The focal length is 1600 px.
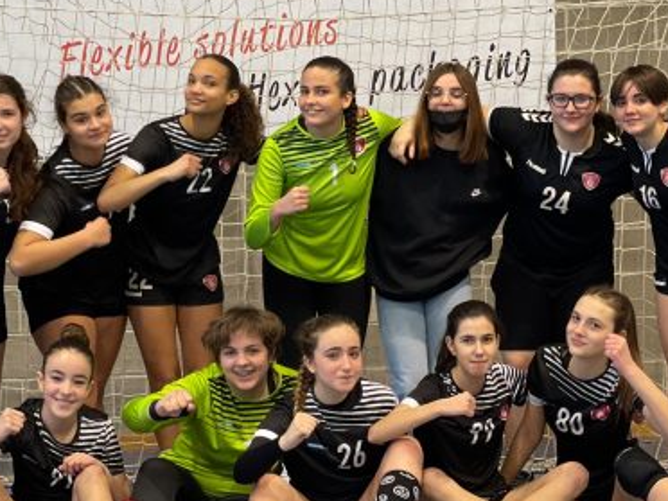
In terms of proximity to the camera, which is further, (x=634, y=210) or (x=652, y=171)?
(x=634, y=210)

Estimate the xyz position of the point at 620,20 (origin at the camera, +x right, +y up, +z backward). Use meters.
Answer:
(1.37, 1.10, -7.75)

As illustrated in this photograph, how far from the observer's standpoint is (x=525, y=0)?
7.43 meters

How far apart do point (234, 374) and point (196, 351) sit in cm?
64

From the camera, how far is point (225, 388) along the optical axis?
5.15 meters

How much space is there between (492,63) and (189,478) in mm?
2954

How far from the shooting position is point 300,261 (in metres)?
5.59

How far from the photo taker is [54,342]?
5337 millimetres

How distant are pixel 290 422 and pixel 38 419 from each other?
808mm

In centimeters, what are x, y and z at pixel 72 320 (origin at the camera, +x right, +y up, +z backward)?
(-90, -24, -551)

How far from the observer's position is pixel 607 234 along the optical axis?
5.64 meters

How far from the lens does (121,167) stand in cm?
545

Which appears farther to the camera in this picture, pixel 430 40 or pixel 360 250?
pixel 430 40

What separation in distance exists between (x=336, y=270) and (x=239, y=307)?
1.79ft

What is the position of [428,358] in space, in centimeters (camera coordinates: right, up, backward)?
(34, -38, -575)

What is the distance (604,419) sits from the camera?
5266 mm

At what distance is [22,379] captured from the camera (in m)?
7.66

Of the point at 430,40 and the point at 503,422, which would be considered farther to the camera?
the point at 430,40

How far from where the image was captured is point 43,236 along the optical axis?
5.27 m

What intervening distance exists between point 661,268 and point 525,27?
2.10 meters

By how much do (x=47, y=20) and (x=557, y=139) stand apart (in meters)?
2.79
